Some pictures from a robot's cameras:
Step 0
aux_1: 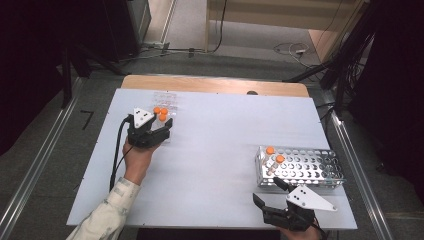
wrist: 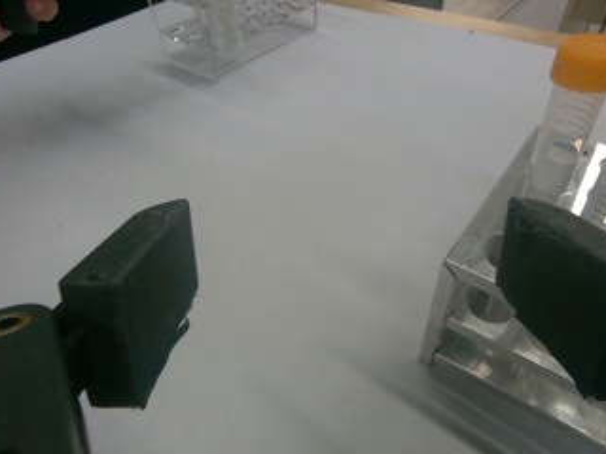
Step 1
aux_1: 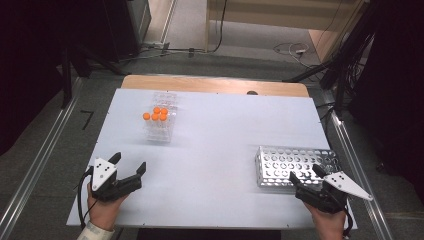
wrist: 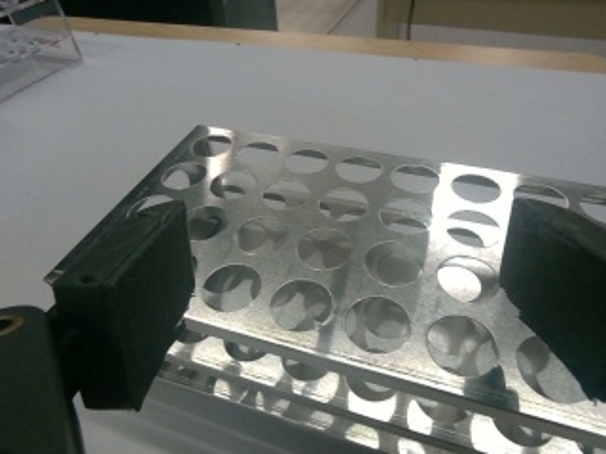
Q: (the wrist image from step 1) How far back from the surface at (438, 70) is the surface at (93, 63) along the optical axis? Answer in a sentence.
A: The camera's distance to the surface at (93, 63) is greater than its distance to the surface at (438, 70) by 0.066 metres.
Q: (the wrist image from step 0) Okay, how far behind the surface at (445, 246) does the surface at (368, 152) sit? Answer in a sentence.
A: Subtracting the depth of the surface at (445, 246) from that of the surface at (368, 152) gives 0.068 metres.
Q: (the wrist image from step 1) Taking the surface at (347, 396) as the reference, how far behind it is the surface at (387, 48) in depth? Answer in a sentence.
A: Taking the surface at (347, 396) as the reference, the surface at (387, 48) is farther away by 0.358 metres.
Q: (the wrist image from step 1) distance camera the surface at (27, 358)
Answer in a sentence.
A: Judging by eye, the surface at (27, 358) is 0.058 metres from the camera.
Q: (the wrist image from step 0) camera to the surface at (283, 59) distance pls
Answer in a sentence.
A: The surface at (283, 59) is at a depth of 0.423 metres.
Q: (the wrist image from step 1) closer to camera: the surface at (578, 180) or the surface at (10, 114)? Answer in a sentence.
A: Between the surface at (578, 180) and the surface at (10, 114), the one closer to the camera is the surface at (578, 180).
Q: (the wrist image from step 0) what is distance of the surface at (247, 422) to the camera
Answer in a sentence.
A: The camera sees the surface at (247, 422) at a depth of 0.178 metres.
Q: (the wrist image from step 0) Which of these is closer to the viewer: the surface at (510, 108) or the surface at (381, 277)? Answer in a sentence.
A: Measured from the camera, the closer of the surface at (510, 108) and the surface at (381, 277) is the surface at (381, 277).
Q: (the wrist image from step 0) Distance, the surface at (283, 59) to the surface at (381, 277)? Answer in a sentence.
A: The straight-line distance between the surface at (283, 59) and the surface at (381, 277) is 0.288 metres.
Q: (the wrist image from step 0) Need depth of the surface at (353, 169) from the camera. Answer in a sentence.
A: The surface at (353, 169) has a depth from the camera of 0.292 metres.
